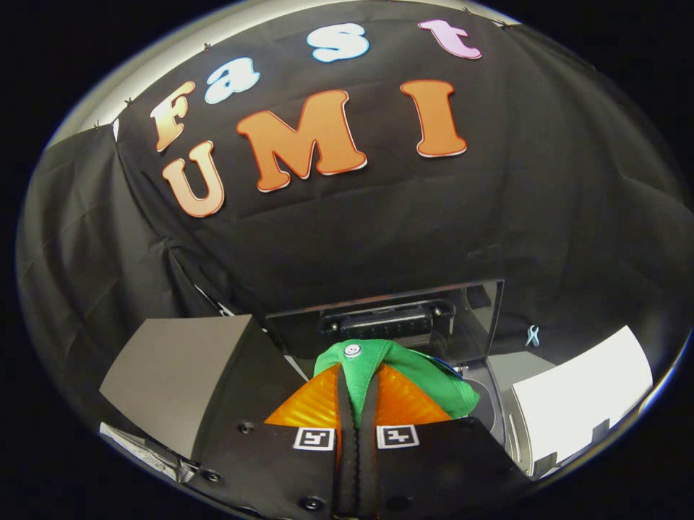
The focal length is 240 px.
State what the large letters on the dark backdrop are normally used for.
They are used to spell out words on a wall or display.
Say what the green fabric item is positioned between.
Between the two gripper fingers
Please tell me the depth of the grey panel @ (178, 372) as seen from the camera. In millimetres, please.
264mm
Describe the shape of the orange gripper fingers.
Roughly triangular, tapering towards the tip
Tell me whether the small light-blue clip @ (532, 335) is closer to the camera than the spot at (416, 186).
no
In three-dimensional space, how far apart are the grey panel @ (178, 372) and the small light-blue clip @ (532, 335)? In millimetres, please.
1392mm
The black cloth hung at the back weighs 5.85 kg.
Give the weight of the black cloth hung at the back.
5.85 kg
